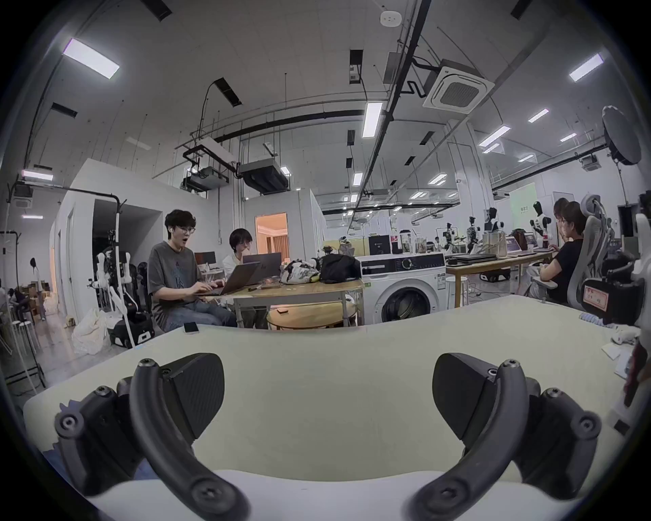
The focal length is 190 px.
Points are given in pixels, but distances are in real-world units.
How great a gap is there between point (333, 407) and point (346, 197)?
847.7cm

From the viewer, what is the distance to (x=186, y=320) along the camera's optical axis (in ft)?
3.170

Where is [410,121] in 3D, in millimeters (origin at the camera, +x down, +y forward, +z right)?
(-4746, 5058, 2901)

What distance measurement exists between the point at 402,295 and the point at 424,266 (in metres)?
0.237

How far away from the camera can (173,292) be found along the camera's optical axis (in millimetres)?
966

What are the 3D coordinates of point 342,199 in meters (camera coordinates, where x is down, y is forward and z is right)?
(-2.698, 8.179, 0.745)

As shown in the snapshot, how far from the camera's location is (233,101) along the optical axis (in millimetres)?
3366

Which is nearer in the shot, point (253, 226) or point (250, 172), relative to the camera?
point (250, 172)

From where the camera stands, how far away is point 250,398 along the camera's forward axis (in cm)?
37.4

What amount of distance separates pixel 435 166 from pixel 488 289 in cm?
603.2

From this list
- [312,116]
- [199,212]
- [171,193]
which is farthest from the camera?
[199,212]

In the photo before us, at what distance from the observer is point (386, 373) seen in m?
0.454

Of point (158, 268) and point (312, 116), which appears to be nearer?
point (158, 268)

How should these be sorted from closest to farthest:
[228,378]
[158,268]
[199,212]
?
[228,378] < [158,268] < [199,212]

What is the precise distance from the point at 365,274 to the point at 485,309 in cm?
72.2

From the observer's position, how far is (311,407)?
0.350 m

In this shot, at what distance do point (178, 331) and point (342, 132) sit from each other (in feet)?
23.779

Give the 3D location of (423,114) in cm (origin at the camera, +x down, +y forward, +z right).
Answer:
(-474.3, 452.0, 315.0)

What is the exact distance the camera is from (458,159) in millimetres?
4958

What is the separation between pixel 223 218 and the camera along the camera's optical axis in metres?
5.463

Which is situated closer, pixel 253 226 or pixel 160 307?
pixel 160 307

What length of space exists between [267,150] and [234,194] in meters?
2.198

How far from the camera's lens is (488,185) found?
460.7 centimetres
